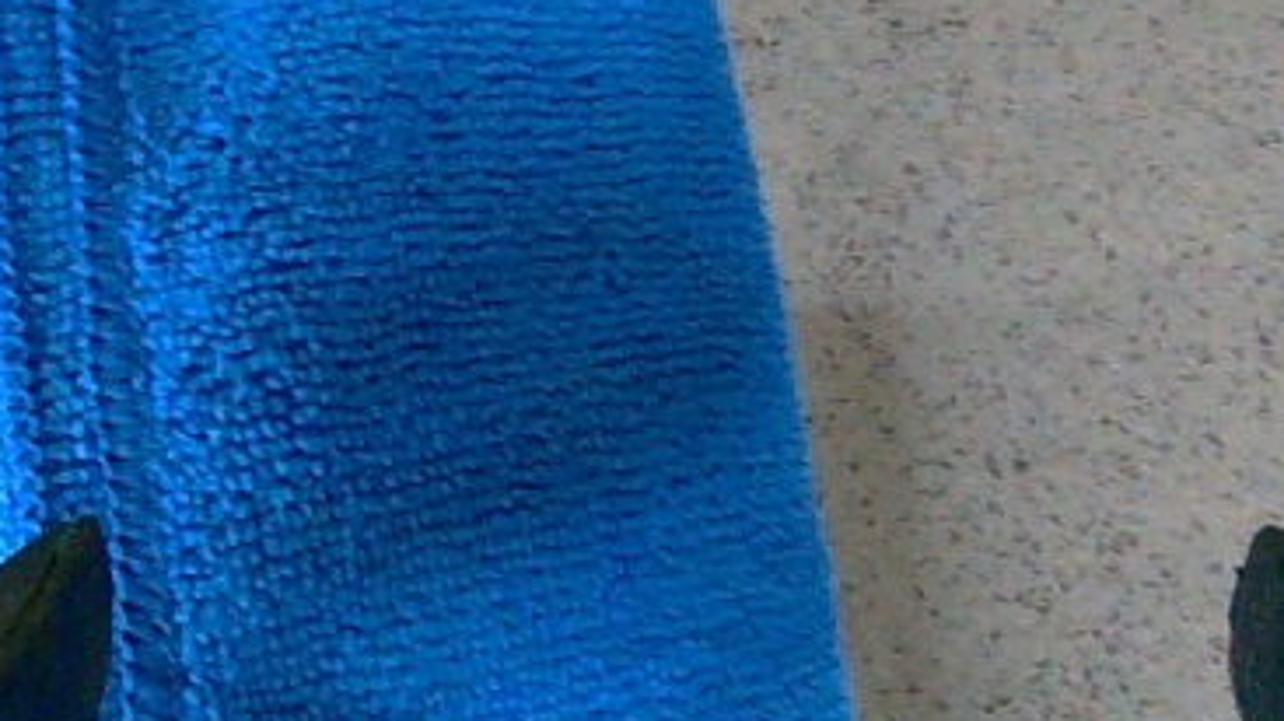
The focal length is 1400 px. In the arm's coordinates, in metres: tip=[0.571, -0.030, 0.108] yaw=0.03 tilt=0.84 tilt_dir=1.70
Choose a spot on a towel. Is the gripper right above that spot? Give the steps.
Towel: pixel (411, 481)
Going straight down, the gripper lands at: (652, 625)
Gap right in the picture: about -0.024 m
Gap up in the picture: about 0.012 m
Picture right, in the arm's axes = (cos(yaw), sin(yaw)) = (cos(0.03), sin(0.03)) = (1.000, 0.030)
Picture up, in the arm's axes = (-sin(yaw), cos(yaw)) = (-0.030, 1.000)
Move = gap right * picture right + gap up * picture up = -0.024 * (1.000, 0.030) + 0.012 * (-0.030, 1.000) = (-0.024, 0.011) m
Target = tip + move = (0.571, -0.030) + (-0.024, 0.011) = (0.547, -0.019) m
Distance to move = sqrt((-0.024)^2 + 0.011^2) = 0.026 m
Lined up (within 0.02 m)? 0.026 >= 0.02, so no
